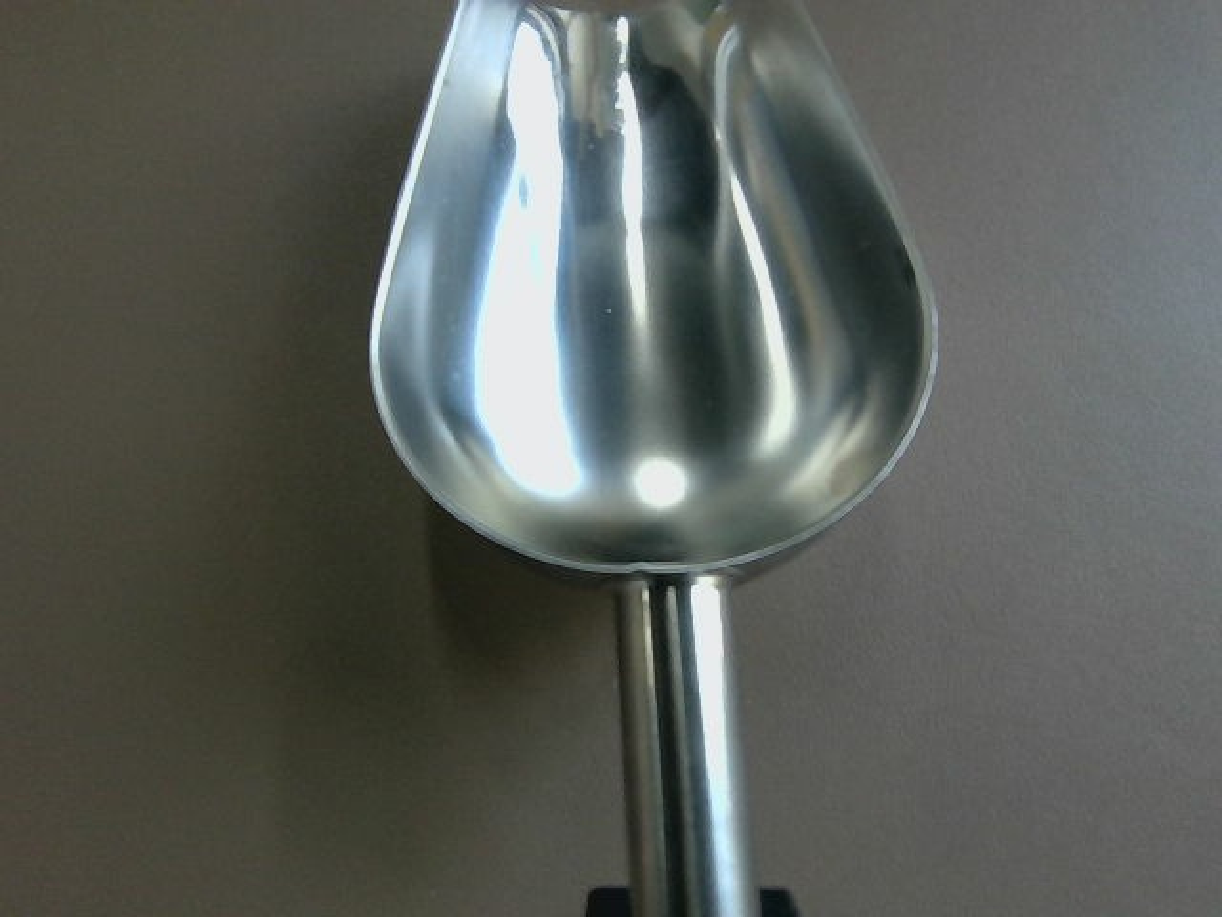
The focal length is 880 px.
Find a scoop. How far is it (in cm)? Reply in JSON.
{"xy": [652, 348], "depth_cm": 17.1}
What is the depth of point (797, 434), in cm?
15.9
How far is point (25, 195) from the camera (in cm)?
21.0
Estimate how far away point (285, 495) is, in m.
0.19
